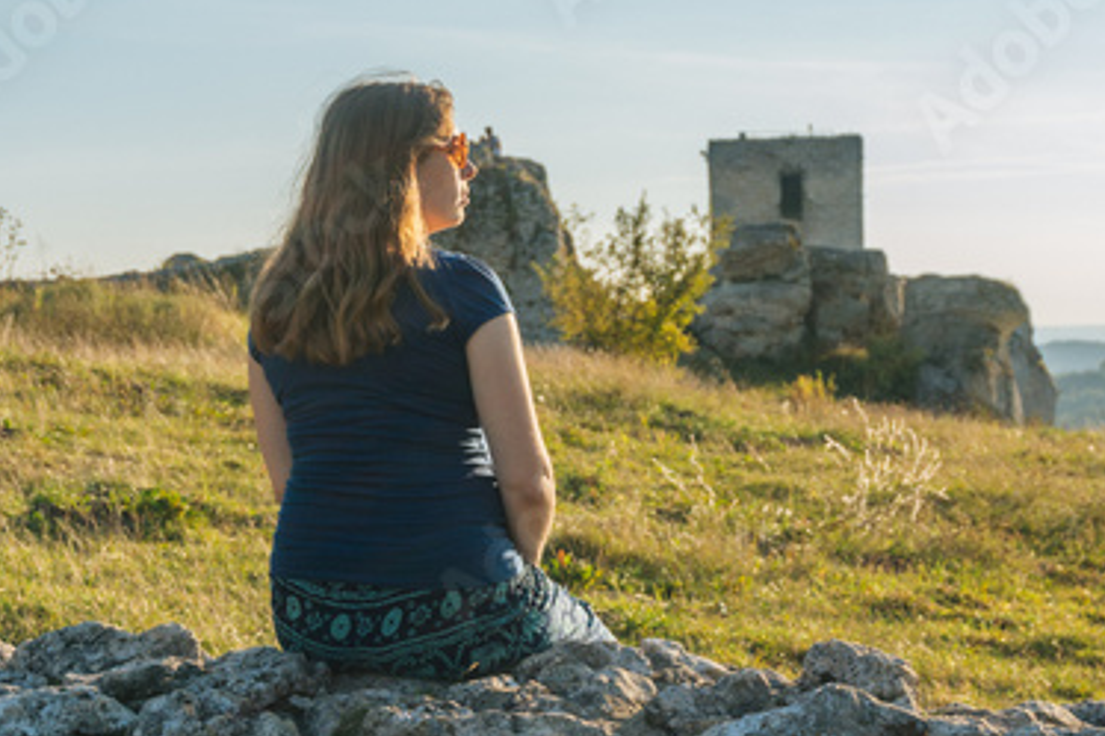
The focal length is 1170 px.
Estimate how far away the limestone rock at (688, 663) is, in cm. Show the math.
Endpoints: (640, 641), (717, 679)
Real size ≈ 27.2 cm
Size in the image = √((717 - 640)² + (679 - 641)²) = 86 px
Depth = focal length × real size / size in the image = 1170 × 27.2 / 86 = 370.0 cm
